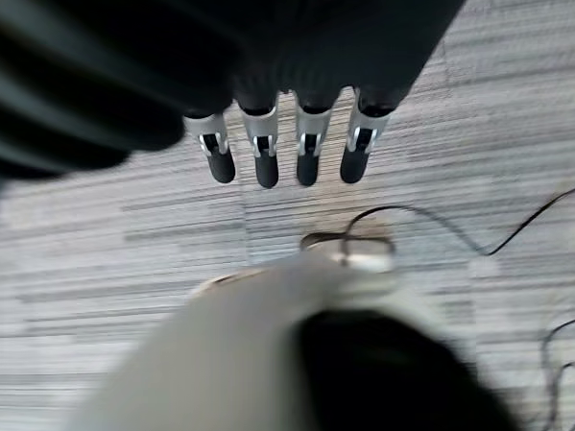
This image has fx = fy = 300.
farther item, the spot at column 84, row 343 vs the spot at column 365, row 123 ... the spot at column 84, row 343
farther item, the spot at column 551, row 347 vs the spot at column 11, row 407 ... the spot at column 11, row 407
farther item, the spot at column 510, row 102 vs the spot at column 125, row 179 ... the spot at column 125, row 179
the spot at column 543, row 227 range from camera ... 544 mm
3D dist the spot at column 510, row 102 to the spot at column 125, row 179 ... 742 mm
